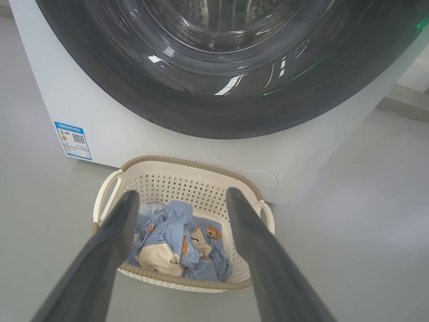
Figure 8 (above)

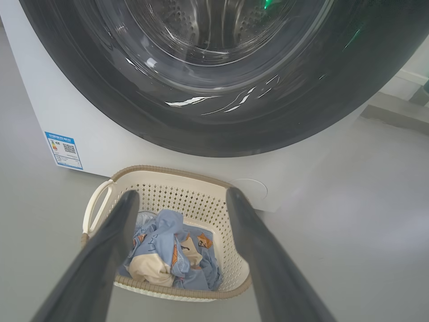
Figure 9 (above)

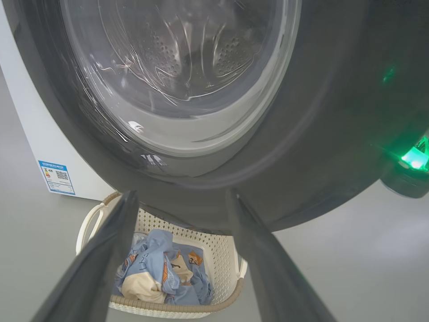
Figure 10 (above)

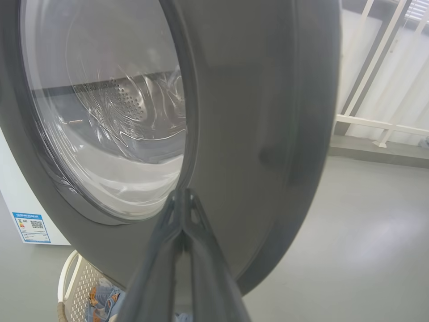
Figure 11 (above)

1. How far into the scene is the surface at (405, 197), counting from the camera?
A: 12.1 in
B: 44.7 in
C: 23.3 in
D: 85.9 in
B
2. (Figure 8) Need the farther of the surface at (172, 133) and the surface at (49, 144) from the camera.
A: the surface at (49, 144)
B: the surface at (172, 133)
A
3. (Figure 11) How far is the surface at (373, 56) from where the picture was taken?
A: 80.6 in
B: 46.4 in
B
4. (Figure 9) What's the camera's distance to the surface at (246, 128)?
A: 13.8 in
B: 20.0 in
A
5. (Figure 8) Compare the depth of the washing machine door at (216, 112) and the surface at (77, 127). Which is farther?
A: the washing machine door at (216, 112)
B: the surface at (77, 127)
B
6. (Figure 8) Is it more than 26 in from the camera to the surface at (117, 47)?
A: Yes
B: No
B
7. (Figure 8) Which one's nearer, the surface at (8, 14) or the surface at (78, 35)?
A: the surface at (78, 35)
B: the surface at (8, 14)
A
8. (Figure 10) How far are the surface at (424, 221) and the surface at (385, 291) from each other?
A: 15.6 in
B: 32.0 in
A
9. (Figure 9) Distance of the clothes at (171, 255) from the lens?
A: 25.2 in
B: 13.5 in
B
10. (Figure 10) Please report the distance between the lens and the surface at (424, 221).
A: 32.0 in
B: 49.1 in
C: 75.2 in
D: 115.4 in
A
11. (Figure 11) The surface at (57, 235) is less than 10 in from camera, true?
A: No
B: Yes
A
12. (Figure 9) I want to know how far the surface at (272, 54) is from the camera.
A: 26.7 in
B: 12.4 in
B
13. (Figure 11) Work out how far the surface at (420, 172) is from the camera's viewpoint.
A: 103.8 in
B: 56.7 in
B
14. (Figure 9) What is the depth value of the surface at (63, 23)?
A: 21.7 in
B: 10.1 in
B
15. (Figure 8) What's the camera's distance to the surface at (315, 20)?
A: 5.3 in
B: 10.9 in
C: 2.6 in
B
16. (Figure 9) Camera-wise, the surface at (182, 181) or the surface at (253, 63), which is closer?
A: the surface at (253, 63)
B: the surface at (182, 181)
A
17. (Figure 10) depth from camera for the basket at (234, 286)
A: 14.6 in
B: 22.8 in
A
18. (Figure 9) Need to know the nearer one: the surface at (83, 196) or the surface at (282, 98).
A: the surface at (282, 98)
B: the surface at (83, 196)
A
